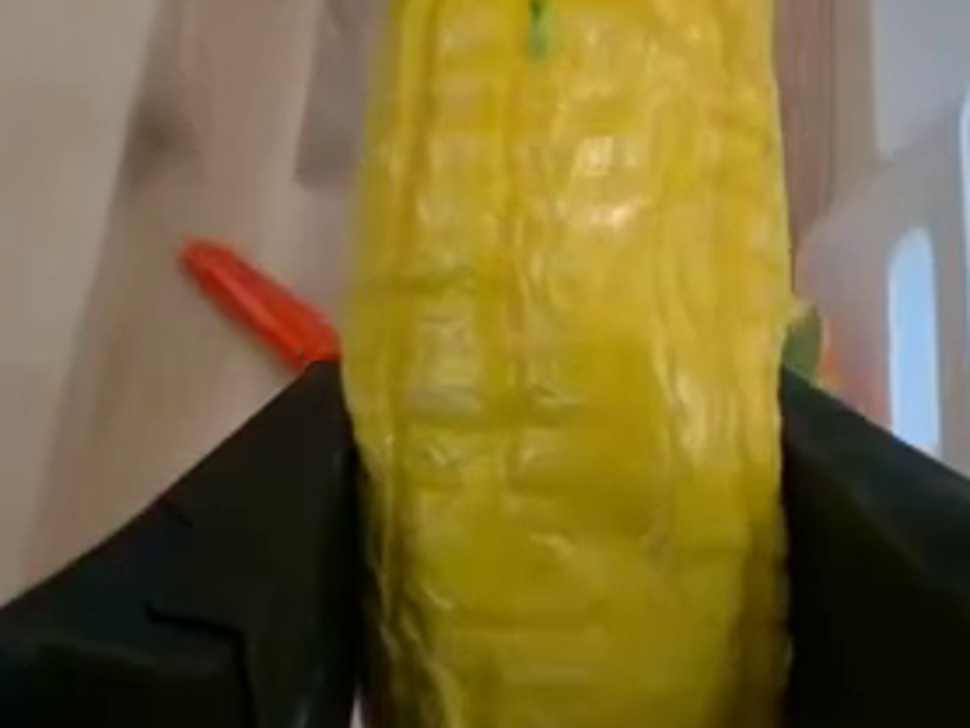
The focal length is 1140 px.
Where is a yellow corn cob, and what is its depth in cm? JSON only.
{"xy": [569, 316], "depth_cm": 8.2}
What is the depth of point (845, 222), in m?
0.302
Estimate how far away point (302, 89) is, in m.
0.305
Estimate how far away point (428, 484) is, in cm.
8.2
